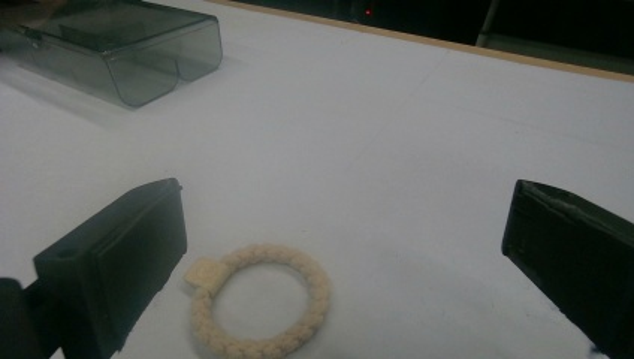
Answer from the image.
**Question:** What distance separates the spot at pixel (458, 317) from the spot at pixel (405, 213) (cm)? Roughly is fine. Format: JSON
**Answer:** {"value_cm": 6}

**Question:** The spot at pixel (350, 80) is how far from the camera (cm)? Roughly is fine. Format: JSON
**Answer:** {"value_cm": 33}

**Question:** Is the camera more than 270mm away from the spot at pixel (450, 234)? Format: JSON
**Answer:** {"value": false}

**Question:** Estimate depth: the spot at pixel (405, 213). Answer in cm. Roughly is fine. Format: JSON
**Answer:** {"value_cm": 19}

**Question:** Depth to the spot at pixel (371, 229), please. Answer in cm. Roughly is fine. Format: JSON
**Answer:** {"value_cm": 18}

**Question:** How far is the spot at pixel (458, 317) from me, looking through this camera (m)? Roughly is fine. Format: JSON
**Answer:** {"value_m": 0.14}

